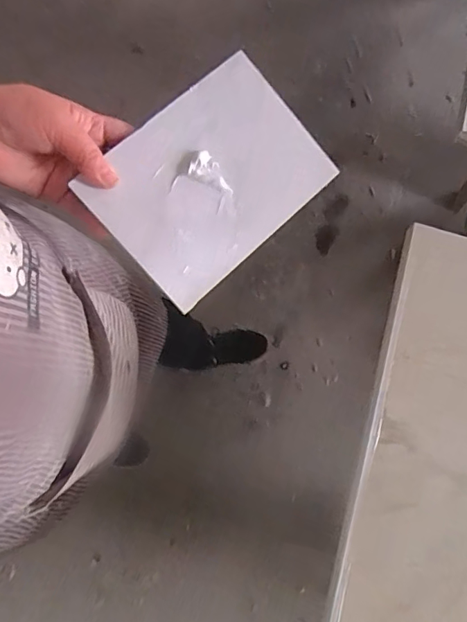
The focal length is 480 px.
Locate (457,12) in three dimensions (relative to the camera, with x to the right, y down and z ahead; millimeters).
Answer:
(763, -1015, 1632)

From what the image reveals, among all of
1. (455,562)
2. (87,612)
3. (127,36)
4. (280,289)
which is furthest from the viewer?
(127,36)

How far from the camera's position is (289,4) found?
68.61 inches

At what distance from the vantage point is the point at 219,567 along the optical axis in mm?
1165

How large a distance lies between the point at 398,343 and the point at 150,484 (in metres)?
0.95

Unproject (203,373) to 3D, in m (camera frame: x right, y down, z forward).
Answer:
(-0.083, 0.172, 1.316)

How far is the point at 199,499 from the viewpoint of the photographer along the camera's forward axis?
3.985 ft

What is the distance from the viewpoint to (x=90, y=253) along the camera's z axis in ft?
1.87

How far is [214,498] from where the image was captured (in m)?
1.22

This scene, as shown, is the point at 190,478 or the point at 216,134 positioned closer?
the point at 216,134

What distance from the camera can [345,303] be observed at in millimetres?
1385

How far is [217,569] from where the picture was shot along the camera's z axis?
1.17 m

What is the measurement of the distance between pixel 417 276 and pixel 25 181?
0.36 metres

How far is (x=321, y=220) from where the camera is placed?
1421 mm

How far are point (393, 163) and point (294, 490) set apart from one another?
0.99 meters

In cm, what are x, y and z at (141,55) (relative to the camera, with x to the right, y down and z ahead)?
(-32.1, -89.2, 167.4)

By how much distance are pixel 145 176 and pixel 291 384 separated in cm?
101.3

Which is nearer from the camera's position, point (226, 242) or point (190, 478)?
point (226, 242)

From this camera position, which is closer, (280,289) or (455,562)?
(455,562)

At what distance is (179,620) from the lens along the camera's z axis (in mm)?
1120

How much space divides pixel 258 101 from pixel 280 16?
5.271ft

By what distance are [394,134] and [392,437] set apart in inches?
52.57

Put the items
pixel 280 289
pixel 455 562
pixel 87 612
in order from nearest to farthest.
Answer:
pixel 455 562 < pixel 87 612 < pixel 280 289
